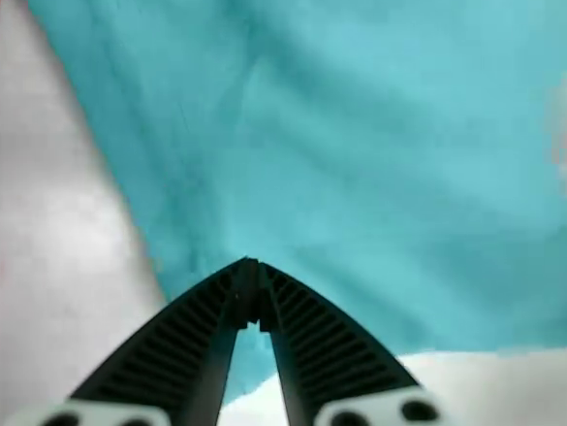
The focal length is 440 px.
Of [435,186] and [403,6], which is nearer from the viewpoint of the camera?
[403,6]

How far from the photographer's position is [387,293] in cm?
16.9

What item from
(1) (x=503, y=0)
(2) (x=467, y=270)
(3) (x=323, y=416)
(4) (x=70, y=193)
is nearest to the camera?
(3) (x=323, y=416)

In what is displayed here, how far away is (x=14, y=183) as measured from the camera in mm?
134

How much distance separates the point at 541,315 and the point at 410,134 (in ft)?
0.33

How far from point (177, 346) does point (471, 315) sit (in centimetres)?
12.8

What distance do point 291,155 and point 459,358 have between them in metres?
0.12

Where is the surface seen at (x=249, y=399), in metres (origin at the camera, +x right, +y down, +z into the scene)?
(-0.015, 0.082, 0.194)

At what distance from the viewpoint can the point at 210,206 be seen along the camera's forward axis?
0.472ft

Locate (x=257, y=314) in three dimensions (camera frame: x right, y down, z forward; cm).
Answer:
(-0.7, 2.8, 12.1)

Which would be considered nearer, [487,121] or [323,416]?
[323,416]

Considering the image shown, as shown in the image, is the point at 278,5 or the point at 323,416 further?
the point at 278,5

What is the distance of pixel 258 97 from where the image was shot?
12.8 cm

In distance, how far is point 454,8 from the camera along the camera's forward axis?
11.5cm

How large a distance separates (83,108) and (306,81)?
6.4 centimetres

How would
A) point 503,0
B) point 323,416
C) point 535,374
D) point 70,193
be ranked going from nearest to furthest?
point 323,416, point 503,0, point 70,193, point 535,374

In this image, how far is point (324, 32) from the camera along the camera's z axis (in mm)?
119

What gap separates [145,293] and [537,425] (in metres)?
0.20

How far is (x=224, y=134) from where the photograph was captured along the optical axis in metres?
0.13

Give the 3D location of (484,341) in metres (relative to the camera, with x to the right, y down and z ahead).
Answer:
(0.083, 0.053, 0.182)

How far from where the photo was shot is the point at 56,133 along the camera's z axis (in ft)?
0.41

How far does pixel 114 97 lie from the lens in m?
0.12
